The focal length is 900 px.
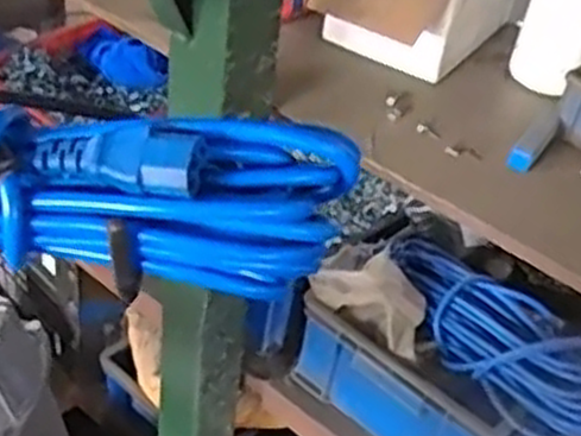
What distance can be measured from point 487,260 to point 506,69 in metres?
0.331

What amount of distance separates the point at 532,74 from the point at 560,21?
0.219 feet

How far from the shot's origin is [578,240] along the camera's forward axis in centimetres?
95.1

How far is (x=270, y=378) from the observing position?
1.247 metres

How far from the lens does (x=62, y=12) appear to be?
1782 millimetres

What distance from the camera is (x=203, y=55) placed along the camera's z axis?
0.880 metres

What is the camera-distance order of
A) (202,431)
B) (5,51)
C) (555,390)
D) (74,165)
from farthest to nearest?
(5,51) → (202,431) → (555,390) → (74,165)

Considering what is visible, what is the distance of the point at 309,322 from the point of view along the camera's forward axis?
1.164 meters

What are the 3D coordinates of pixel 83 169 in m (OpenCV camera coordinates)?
(-0.078, -0.018, 0.339)

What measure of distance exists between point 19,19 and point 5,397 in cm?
132.0

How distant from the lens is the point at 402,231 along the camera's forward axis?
49.15 inches

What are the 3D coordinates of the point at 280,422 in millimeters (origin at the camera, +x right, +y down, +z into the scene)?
(-16, 331, 1439)

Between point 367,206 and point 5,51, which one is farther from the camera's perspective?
point 5,51

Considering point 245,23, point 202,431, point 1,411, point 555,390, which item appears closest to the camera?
point 1,411

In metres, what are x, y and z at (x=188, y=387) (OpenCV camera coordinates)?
(-0.135, 0.224, 1.169)

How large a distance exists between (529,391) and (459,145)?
0.986ft

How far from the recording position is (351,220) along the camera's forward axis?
1305 mm

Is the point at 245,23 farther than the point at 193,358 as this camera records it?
No

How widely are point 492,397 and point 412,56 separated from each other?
40.6 cm

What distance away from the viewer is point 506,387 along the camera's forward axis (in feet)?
3.441

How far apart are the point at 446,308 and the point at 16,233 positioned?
2.711 ft

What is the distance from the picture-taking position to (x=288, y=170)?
1.152 ft

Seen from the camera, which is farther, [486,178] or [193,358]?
[193,358]
